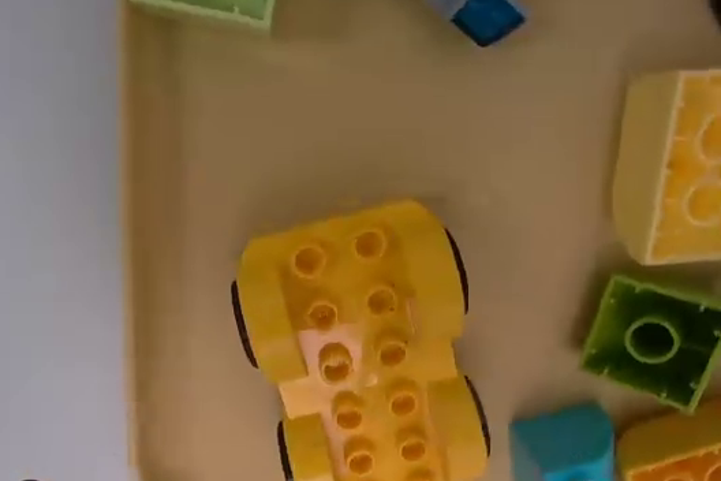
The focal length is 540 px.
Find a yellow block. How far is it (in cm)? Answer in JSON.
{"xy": [683, 171], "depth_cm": 14.0}
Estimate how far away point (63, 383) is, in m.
0.176
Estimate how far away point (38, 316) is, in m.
0.168
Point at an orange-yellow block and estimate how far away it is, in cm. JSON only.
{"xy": [680, 465], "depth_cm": 17.1}
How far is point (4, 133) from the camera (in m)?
0.149
